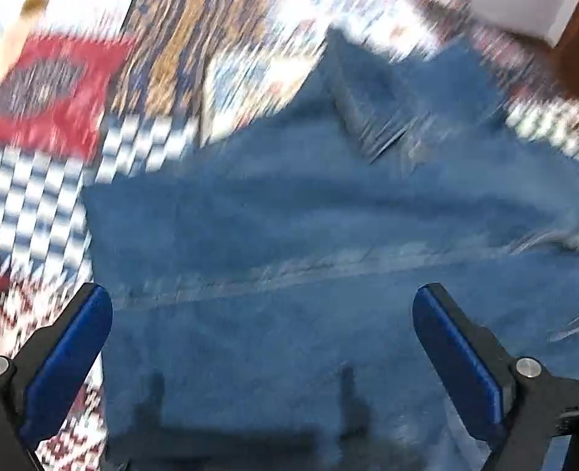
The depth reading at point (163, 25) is thirty-nine centimetres.
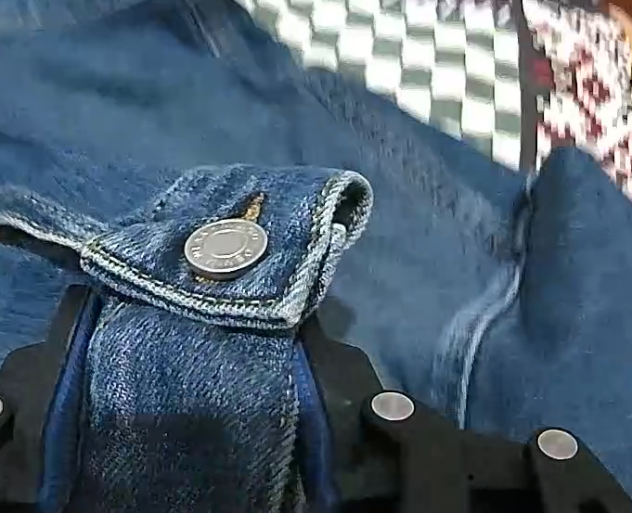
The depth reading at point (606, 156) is twenty-four centimetres.
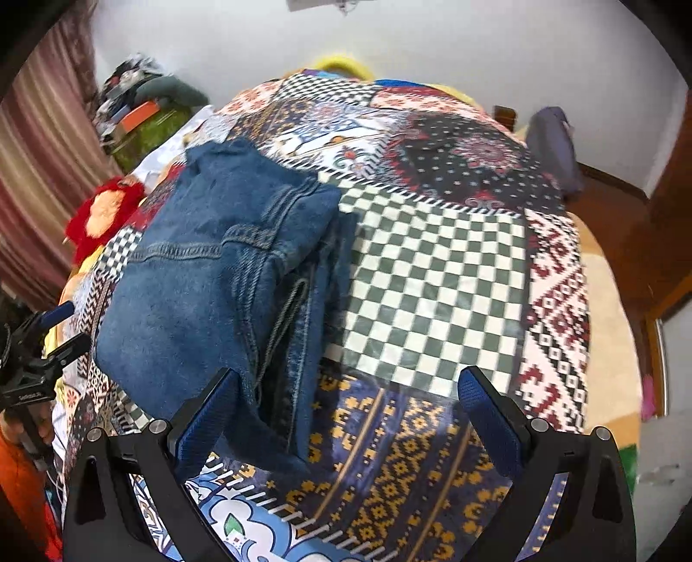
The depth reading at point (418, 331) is twenty-one centimetres.
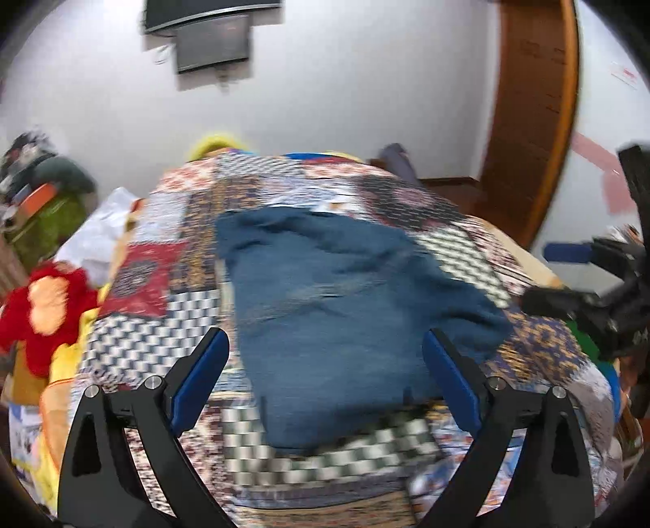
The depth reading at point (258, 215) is thirty centimetres.
